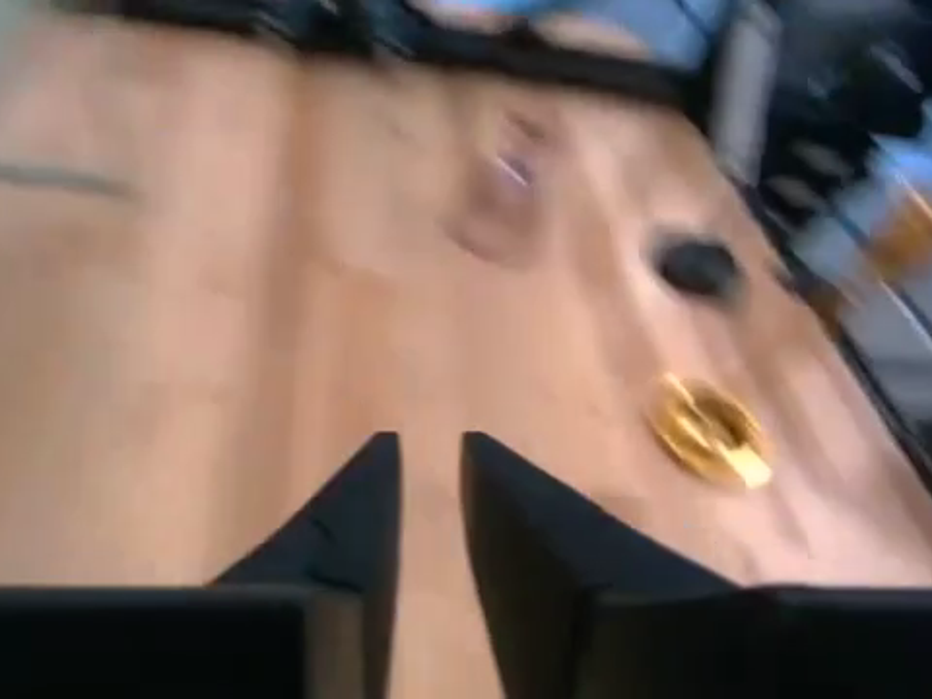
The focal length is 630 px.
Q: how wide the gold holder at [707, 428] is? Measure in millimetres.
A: 76 mm
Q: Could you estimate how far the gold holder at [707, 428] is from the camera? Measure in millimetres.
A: 361 mm
